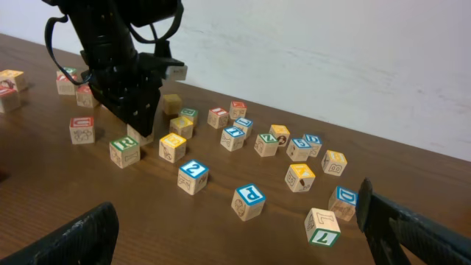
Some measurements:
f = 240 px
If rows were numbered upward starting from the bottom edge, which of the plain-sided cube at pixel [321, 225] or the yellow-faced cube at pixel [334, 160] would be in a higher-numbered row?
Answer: the yellow-faced cube
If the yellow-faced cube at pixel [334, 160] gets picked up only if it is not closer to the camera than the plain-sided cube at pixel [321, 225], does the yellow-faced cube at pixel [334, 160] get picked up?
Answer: yes
